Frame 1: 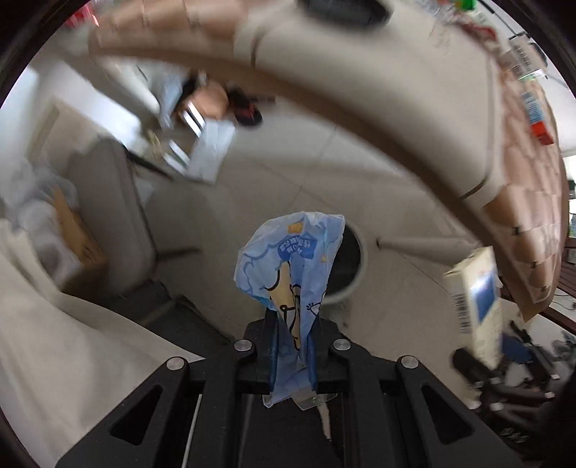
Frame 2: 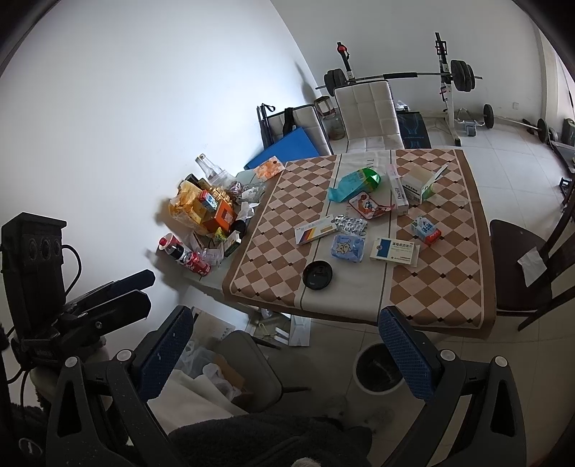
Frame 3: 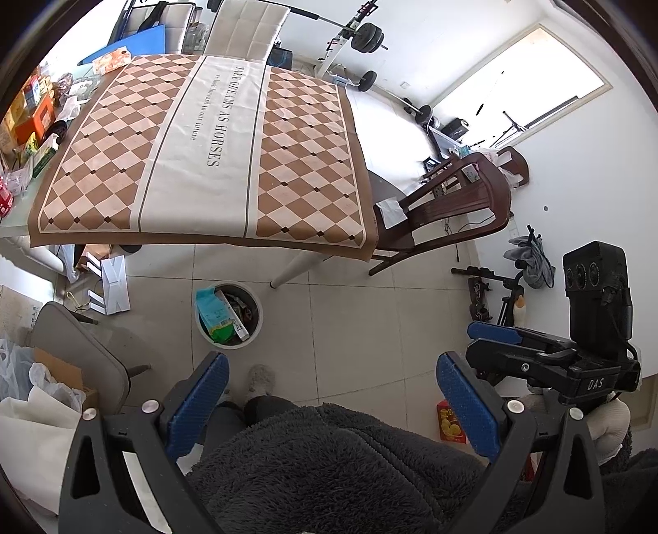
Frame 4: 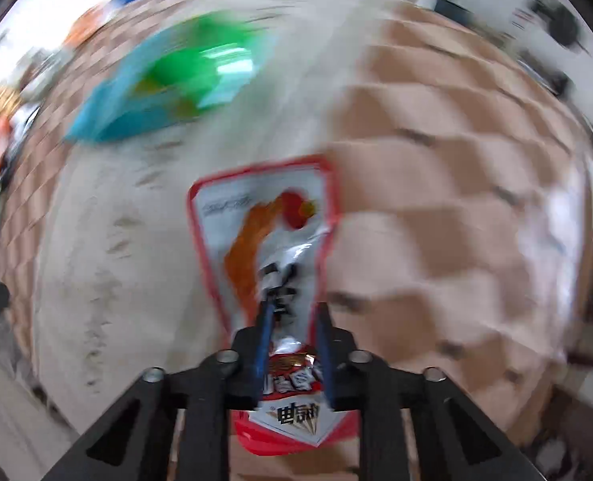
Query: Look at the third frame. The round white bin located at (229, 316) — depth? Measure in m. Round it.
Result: 0.80 m or so.
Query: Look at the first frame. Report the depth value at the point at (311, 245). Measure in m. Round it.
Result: The point at (311, 245) sits about 0.10 m away.
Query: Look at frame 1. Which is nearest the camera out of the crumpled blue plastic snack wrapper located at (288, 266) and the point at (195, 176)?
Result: The crumpled blue plastic snack wrapper located at (288, 266) is closer to the camera.
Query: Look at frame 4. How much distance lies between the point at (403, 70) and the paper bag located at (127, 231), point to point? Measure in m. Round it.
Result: Just about 0.23 m.
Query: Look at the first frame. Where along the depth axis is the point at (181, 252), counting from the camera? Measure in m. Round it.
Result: I'd say 0.60 m.
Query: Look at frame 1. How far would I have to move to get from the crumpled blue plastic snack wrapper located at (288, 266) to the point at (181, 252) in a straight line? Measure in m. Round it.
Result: Around 0.60 m, point to point.
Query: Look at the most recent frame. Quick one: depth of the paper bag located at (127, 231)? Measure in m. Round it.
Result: Approximately 0.14 m.
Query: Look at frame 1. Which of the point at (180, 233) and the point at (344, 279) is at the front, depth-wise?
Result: Looks like the point at (344, 279).
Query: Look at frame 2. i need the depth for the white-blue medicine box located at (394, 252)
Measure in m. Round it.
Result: Looks like 0.55 m.
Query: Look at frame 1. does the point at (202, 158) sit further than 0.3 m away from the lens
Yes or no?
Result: yes
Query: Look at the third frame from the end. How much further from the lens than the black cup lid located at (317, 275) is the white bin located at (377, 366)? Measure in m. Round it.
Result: By about 0.25 m.
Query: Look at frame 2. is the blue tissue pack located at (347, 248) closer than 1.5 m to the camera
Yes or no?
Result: yes
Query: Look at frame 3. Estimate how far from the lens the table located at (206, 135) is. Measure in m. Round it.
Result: Around 0.46 m.
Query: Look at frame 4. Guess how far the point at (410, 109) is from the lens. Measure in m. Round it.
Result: Its depth is about 0.13 m.
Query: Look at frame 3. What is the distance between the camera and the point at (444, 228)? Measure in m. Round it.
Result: I'd estimate 2.03 m.
